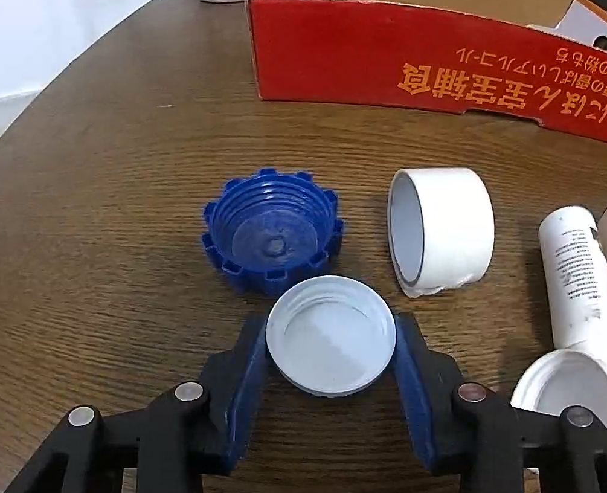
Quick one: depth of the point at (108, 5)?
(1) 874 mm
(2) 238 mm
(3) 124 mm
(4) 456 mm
(4) 456 mm
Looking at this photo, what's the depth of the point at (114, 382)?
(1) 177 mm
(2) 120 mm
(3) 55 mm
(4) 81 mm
(2) 120 mm
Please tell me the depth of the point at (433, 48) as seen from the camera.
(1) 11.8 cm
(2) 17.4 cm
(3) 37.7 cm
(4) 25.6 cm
(2) 17.4 cm
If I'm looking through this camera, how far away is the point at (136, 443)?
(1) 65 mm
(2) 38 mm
(1) 65 mm
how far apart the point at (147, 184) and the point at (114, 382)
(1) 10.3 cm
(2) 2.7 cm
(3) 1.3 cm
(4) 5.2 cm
(1) 10.3 cm
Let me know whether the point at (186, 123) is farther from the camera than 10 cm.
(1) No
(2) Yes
(2) Yes
